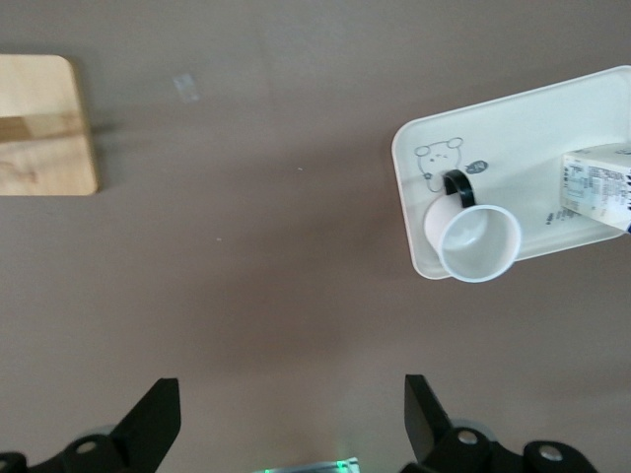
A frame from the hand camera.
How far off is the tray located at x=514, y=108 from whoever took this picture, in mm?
It's about 455 millimeters away.
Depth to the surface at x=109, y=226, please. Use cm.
It's 50.4 centimeters away.
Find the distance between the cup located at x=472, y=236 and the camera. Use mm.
It's 517 millimeters away.
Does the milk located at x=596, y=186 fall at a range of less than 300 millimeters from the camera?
no
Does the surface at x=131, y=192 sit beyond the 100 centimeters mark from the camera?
no
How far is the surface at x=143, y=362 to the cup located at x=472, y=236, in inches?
About 20.4 inches, straight-line.
